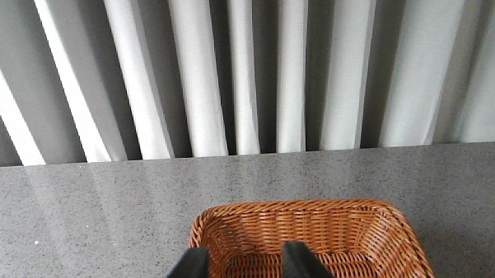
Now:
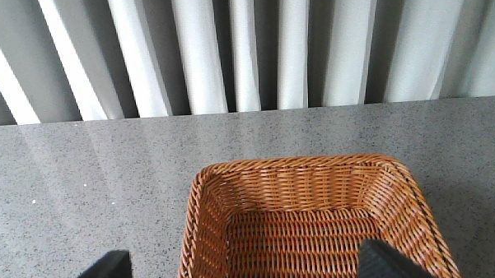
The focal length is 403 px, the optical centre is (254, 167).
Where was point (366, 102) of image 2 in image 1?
[362, 147]
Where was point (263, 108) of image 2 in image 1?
[262, 152]
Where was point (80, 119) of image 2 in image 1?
[84, 161]
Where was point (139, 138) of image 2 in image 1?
[141, 180]
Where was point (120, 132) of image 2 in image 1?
[123, 174]
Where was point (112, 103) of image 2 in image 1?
[116, 145]
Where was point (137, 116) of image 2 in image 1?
[139, 158]
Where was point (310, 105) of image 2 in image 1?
[308, 149]
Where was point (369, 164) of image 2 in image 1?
[365, 208]
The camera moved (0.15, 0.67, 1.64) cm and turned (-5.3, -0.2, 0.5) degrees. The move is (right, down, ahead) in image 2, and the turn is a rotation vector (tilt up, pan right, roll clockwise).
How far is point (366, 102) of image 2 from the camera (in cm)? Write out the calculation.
Same point in image 1: (362, 147)
Lens distortion: small
Without the rotation = (362, 147) rotated by (5.3, 0.2, -0.5) degrees = (364, 108)
Shift in y = 108 - 102 = 6 px, too small to triangulate
Estimated depth: about 70.0 cm
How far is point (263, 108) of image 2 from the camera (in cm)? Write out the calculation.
Same point in image 1: (262, 152)
Lens distortion: small
Without the rotation = (262, 152) rotated by (5.3, 0.2, -0.5) degrees = (263, 114)
Shift in y = 114 - 108 = 6 px, too small to triangulate
Estimated depth: about 69.5 cm
